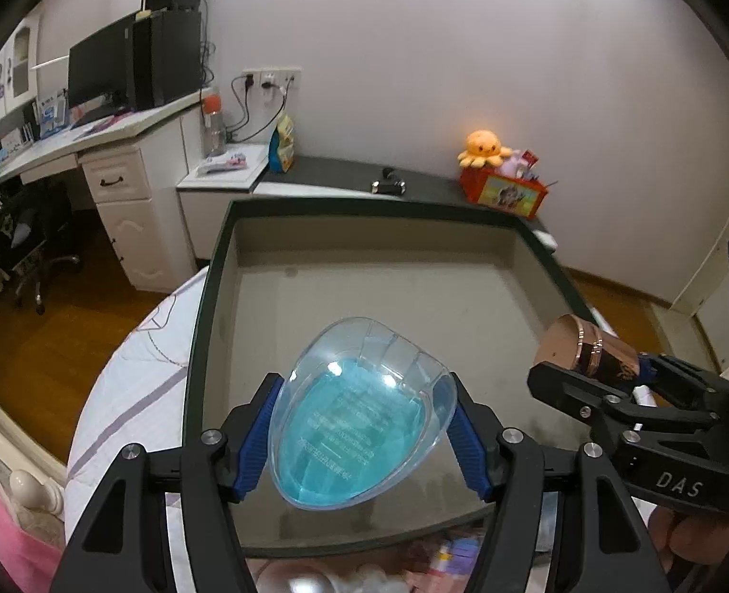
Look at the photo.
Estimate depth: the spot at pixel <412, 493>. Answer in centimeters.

14.0cm

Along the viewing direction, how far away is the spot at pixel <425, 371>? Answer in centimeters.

10.1cm

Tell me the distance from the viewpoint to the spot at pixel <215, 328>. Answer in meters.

0.159m

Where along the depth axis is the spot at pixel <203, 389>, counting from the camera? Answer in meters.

0.127m

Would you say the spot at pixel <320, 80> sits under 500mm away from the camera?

no

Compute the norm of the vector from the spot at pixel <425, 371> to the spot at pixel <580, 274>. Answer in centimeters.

205.2cm

